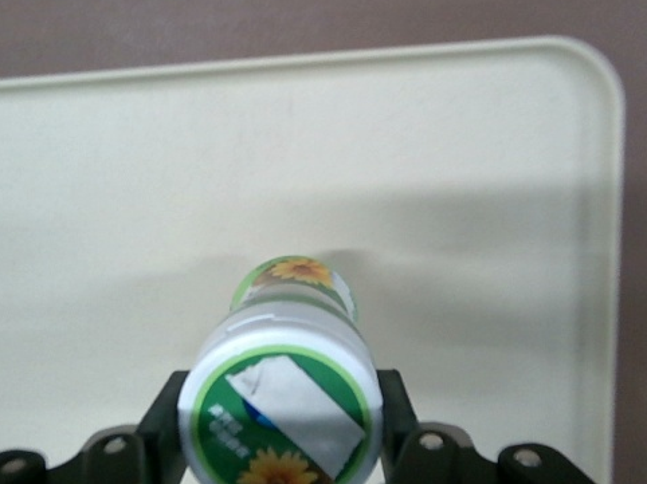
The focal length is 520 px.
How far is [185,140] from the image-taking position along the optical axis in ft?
0.823

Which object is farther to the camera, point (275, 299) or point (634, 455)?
point (634, 455)

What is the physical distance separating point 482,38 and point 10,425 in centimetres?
32.3

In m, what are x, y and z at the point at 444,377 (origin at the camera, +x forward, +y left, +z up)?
(0.271, -0.063, -0.070)

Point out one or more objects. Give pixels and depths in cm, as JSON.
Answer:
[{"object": "cream tray", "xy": [46, 196], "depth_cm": 26.1}, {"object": "green gum", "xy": [282, 408], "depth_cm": 13.3}]

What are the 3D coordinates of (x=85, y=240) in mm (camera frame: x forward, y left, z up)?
(265, 123, 1)

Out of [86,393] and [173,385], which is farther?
[86,393]

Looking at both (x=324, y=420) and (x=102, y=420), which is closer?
(x=324, y=420)

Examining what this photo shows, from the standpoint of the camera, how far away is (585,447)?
0.896 feet

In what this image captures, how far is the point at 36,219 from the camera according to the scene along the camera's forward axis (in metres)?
0.264

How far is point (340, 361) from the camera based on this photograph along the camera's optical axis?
13.1cm

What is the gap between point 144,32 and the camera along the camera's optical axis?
241 mm

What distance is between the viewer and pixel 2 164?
10.17 inches

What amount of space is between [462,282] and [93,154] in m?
0.195

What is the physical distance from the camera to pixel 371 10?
0.234 metres

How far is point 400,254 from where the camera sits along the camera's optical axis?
10.16 inches

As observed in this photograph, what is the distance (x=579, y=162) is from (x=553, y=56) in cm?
5.1

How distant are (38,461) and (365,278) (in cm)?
17.7
